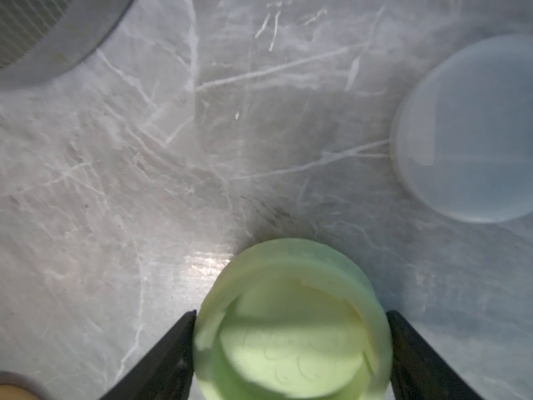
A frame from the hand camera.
- Tell me the along-axis distance from the gripper's tips to the translucent whitish lid at (495, 128). Measure in centimetres. No need to be exact. Don't use digits.
- two centimetres
- How far are the gripper fingertips from the pale green lid at (292, 334) (centimetres)? No need to be exact. Don't use digits.
- one centimetre
- how much do we shift the wrist sideways to center the fingers on the translucent whitish lid at (495, 128)
Measure in centimetres. No need to be exact. Don't use digits.
- right: seven centimetres
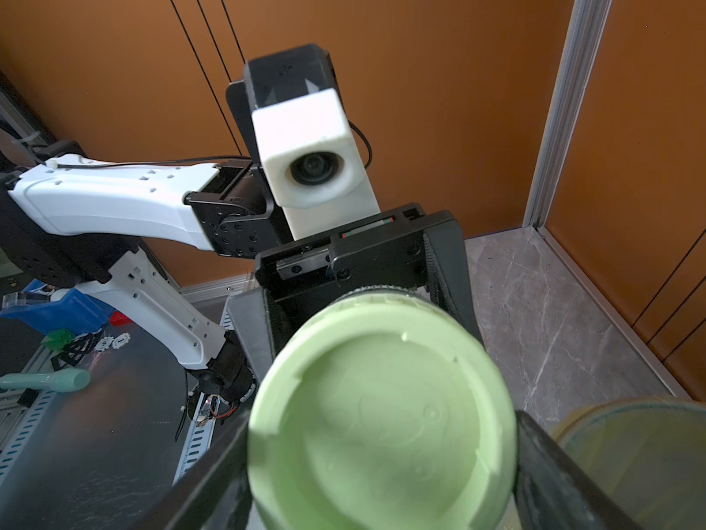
- Tell me the along-axis distance from the gripper's tips to the yellow bag at (685, 459). Measure in centimetres. No need to be exact. Don't use digits.
- nine centimetres
- how much do we shift the wrist sideways to center the fingers on the yellow bag at (685, 459)
Measure in centimetres. No need to be exact. Don't use digits.
- right: twenty-six centimetres
